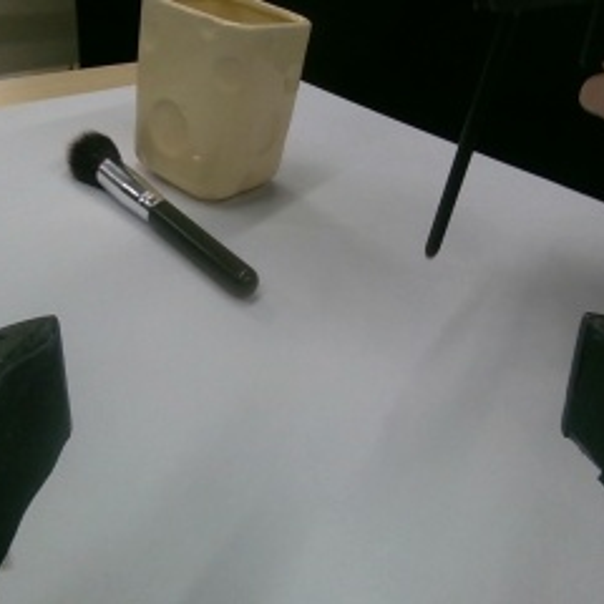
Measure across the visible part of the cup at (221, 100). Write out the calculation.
True size ≈ 9.6 cm
Edges: (137, 100), (293, 100)
Size in pixels = 293 - 137 = 156 px
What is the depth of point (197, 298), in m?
0.276
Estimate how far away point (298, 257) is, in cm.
32.4
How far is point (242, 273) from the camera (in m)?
0.276
